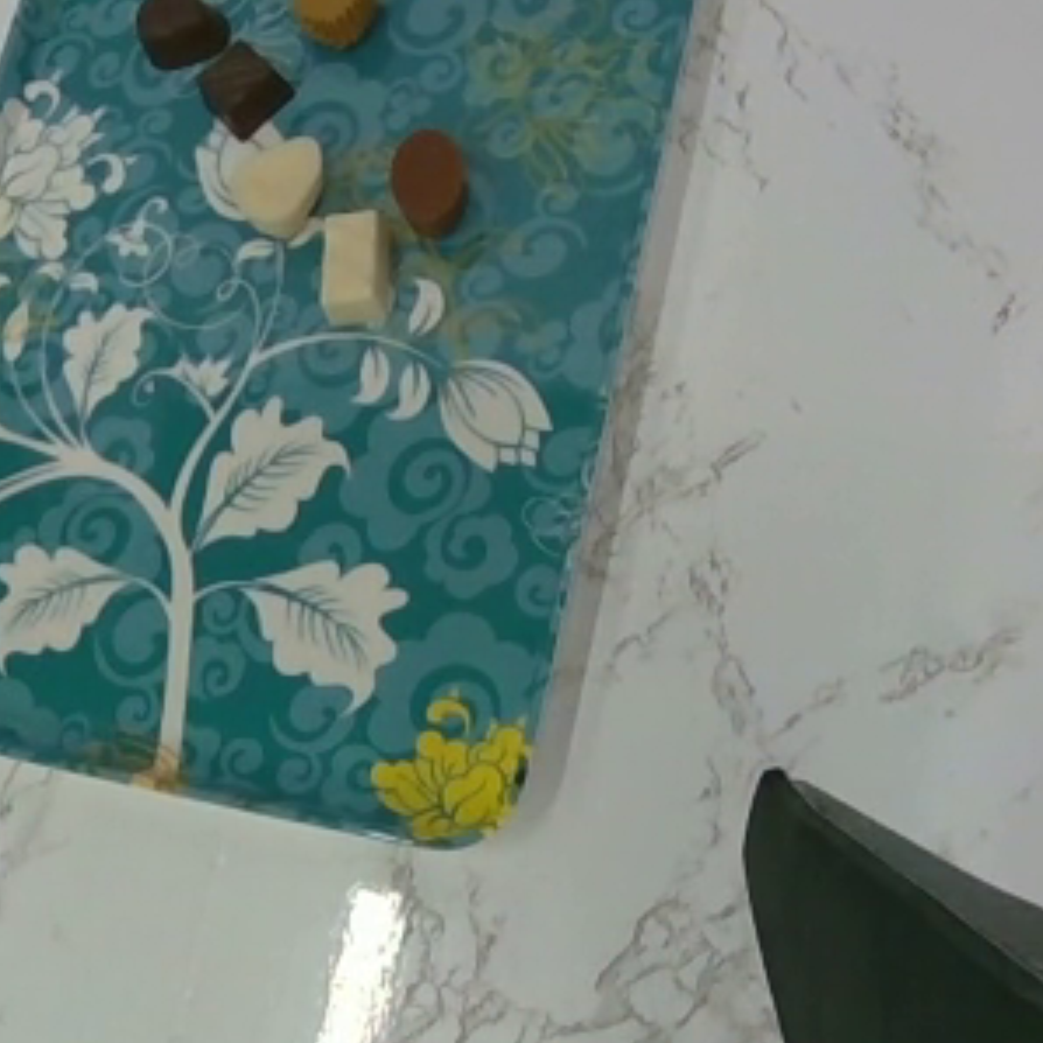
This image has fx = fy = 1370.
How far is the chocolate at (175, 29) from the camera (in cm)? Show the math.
Physical span ≈ 3.1 cm
Edge pixels: (142, 8), (212, 54)
Span in the image = √((212 - 142)² + (54 - 8)²) = 84 px
Depth = focal length × physical span / span in the image = 1370 × 3.1 / 84 = 50.6 cm
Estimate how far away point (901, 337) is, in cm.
40.5
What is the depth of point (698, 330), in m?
0.426
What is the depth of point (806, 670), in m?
0.388
